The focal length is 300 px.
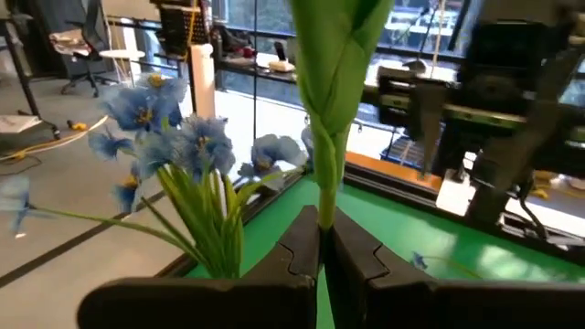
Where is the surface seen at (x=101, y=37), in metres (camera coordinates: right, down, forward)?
(-1.941, -1.310, 2.936)

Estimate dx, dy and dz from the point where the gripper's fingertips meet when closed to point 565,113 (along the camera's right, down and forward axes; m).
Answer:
(0.171, -0.056, 0.086)

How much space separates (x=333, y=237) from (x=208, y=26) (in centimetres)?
249.7

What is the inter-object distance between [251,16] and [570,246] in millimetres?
3085

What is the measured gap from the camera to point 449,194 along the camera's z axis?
608 mm

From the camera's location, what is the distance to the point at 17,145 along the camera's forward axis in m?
2.193

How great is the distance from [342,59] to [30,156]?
2830mm

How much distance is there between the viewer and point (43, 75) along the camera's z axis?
261.0cm

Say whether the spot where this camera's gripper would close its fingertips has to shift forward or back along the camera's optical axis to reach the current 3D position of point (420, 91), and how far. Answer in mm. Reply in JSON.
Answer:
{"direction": "forward", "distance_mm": 124}

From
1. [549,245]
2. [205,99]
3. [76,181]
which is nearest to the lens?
[549,245]

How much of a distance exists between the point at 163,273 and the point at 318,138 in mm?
388

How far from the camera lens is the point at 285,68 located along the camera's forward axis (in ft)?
7.362

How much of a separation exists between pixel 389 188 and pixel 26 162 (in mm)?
2557

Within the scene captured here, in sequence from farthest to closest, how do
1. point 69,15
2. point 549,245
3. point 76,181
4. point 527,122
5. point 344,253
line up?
point 69,15, point 76,181, point 549,245, point 527,122, point 344,253

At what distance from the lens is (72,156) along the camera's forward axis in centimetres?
219.0

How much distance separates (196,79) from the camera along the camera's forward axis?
7.168ft

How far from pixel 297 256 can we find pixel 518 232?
60.7cm

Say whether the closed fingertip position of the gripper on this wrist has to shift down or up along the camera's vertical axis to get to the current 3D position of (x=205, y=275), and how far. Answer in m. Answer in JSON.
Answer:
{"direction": "down", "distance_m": 0.130}

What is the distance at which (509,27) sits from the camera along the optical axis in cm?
19.8

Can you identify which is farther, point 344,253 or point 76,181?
point 76,181

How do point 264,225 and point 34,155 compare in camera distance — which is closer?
point 264,225

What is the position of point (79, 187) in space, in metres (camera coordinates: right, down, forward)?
(-1.360, 0.121, 1.857)

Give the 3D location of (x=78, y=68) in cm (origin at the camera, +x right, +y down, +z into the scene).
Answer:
(-209.3, -97.2, 283.1)

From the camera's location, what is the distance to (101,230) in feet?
5.157

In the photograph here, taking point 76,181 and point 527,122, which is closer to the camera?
point 527,122

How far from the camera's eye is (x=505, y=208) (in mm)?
530

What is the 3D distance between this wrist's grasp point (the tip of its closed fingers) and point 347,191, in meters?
0.531
